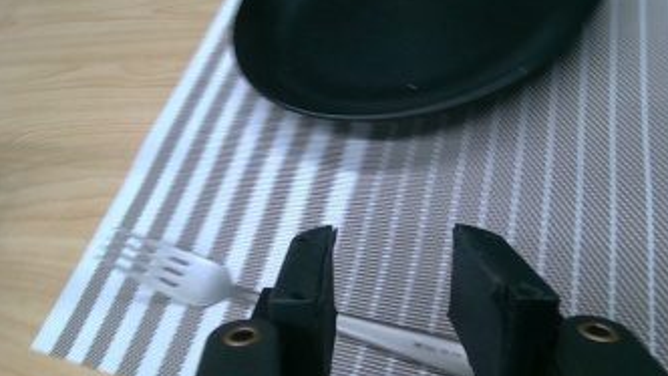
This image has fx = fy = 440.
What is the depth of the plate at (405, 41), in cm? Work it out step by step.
Real span ≈ 17.2 cm
Edge pixels: (236, 55), (556, 55)
Apparent span = 556 − 236 = 320 px
Depth = focal length × real span ÷ apparent span = 440 × 17.2 ÷ 320 = 23.6 cm
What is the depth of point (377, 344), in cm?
17.7
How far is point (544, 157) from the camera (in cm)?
19.9
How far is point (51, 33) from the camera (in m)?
0.388
